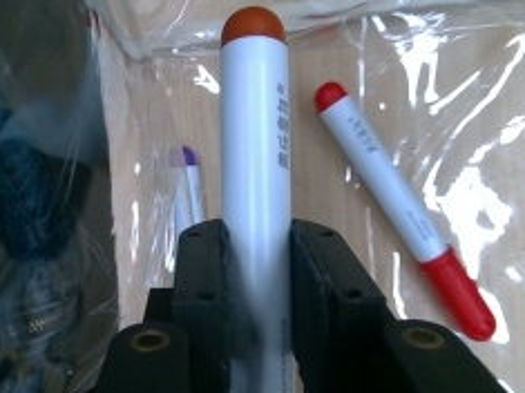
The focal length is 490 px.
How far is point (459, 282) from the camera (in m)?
0.213
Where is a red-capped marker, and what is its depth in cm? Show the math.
Location: (340, 114)
Edges: (322, 86), (488, 337)
Size in pixels = √((488 - 322)² + (337 - 86)²) = 301 px
Actual size ≈ 13.4 cm
Depth = focal length · actual size / size in pixels = 490 · 13.4 / 301 = 21.8 cm
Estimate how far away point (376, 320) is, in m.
0.076
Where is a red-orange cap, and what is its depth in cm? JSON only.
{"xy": [251, 21], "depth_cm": 11.3}
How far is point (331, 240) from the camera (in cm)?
9.8
